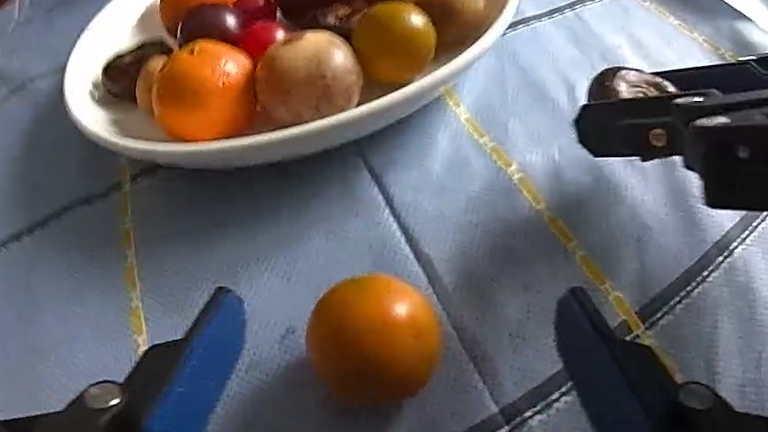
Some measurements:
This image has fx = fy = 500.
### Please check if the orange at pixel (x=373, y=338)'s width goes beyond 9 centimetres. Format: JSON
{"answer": false}

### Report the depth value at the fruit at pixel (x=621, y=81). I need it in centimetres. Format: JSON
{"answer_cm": 16.7}

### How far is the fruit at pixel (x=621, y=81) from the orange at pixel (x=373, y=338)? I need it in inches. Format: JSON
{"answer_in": 4.8}

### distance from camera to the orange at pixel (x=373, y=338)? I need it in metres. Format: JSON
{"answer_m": 0.122}

